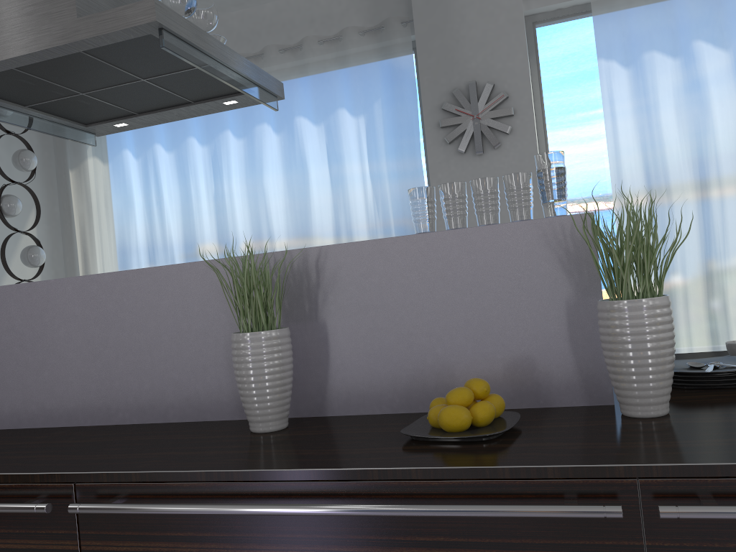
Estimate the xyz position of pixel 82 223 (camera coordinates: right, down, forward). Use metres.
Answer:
(-2.44, -0.45, 5.44)

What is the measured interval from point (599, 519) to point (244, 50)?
189 inches

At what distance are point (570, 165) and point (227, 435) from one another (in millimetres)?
3616

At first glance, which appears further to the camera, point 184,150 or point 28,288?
point 184,150

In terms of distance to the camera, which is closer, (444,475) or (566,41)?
(444,475)

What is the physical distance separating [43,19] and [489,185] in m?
1.52

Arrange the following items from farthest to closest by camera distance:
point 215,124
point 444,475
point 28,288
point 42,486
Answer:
1. point 215,124
2. point 28,288
3. point 42,486
4. point 444,475

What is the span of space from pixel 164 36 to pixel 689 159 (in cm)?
340

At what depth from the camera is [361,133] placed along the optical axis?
4.70 m

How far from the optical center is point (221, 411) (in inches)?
69.5

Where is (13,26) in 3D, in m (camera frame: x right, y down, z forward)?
(-1.14, -0.80, 2.05)

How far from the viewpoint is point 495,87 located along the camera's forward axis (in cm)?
436

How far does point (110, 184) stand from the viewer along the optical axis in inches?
211

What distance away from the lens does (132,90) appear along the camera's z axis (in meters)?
2.50

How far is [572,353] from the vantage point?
1491 millimetres

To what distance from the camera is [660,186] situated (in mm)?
4141

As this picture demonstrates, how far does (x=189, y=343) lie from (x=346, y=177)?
10.4 feet

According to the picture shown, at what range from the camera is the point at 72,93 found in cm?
246

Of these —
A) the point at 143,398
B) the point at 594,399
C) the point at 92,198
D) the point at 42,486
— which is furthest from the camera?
the point at 92,198

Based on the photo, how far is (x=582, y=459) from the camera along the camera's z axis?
1068mm

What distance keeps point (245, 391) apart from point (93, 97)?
1.61 m

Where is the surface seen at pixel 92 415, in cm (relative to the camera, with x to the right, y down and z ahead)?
(-82, 41, 189)

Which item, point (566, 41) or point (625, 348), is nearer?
point (625, 348)
